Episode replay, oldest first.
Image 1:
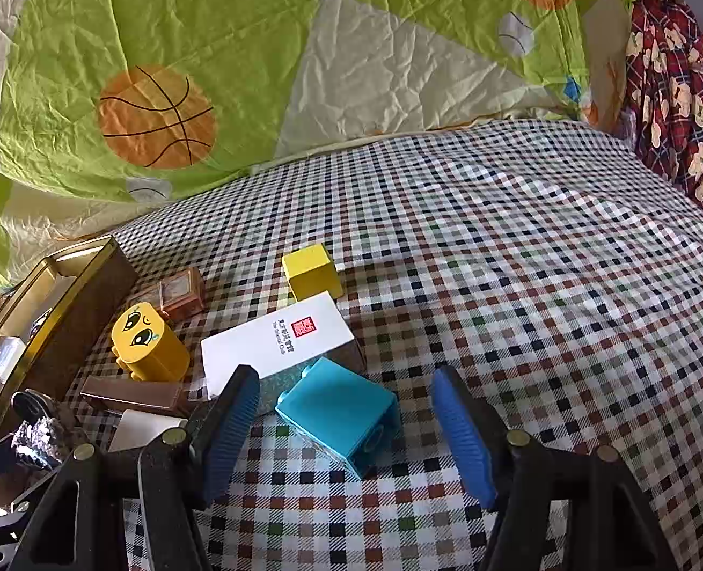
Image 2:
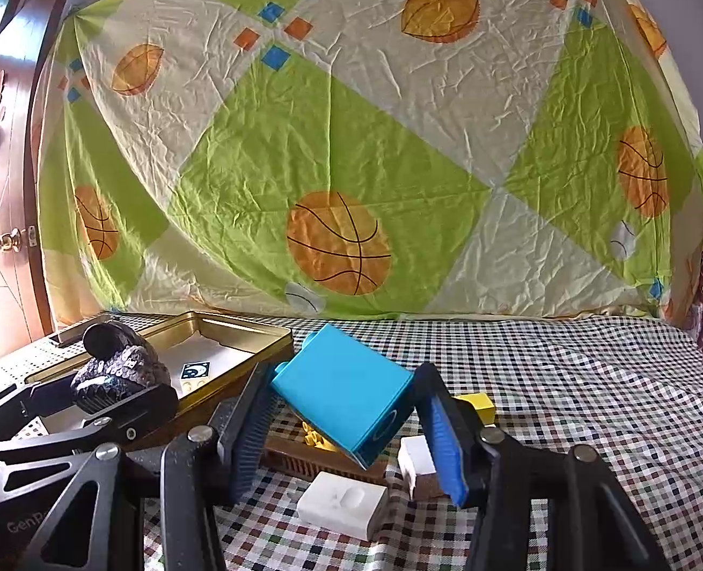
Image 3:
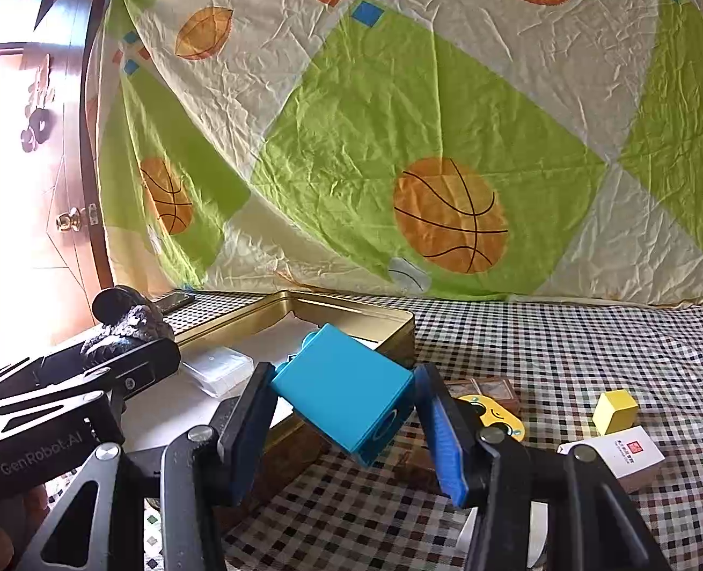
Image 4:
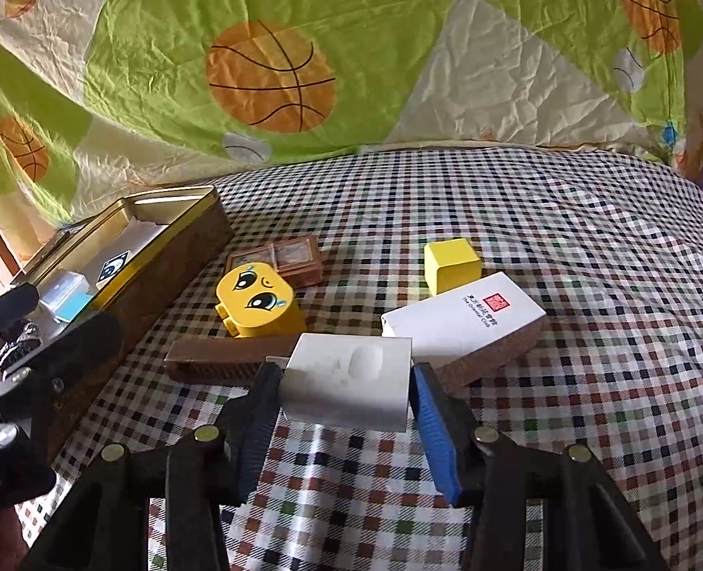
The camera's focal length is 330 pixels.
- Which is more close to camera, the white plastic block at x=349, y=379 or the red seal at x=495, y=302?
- The white plastic block
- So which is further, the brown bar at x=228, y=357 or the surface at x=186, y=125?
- The surface at x=186, y=125
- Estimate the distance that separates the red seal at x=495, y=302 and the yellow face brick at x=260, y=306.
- 12.3 cm
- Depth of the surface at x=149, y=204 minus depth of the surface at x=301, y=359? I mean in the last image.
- 21.7 cm
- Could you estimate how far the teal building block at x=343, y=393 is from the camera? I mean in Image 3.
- 10.0 cm
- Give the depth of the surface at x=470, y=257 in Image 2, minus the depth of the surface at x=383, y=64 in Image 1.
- 13.5 cm
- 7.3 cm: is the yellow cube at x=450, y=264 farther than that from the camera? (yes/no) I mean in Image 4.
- Yes
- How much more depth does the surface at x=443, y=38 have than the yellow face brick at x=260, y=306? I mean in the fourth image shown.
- 11.2 cm
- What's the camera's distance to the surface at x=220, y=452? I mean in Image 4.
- 7.0 cm
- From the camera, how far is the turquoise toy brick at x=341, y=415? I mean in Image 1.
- 11.6 cm
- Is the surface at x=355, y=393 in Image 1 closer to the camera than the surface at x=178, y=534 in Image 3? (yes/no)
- No
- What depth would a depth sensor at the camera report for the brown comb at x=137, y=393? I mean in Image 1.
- 14.8 cm
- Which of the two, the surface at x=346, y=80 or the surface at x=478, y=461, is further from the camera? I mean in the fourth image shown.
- The surface at x=346, y=80
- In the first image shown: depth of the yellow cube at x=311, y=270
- 19.1 cm
